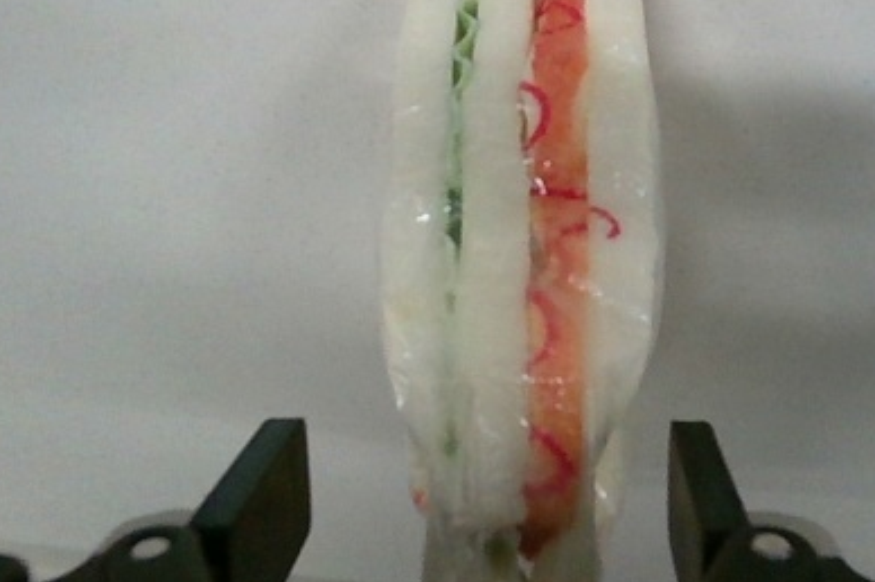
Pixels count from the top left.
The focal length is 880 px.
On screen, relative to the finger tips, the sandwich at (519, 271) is higher.
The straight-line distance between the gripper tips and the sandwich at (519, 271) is 0.04 m.
